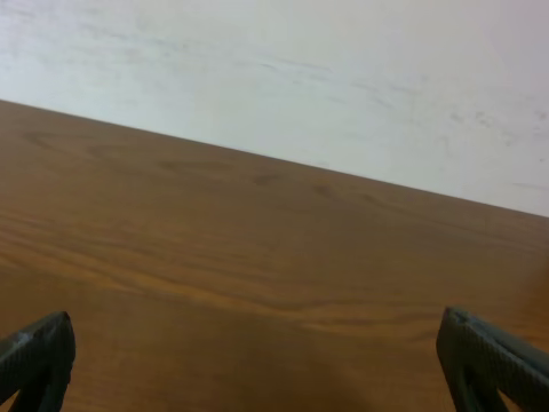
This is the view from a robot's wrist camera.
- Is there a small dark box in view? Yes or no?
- No.
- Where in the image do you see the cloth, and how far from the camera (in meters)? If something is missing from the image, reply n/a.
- n/a
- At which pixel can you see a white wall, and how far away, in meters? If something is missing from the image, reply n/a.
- x=289, y=69, 0.549 m
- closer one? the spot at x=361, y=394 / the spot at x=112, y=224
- Closer: the spot at x=361, y=394
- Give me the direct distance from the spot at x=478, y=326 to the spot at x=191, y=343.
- approx 0.239 m
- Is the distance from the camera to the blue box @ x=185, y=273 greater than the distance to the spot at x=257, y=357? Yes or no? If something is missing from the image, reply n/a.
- n/a
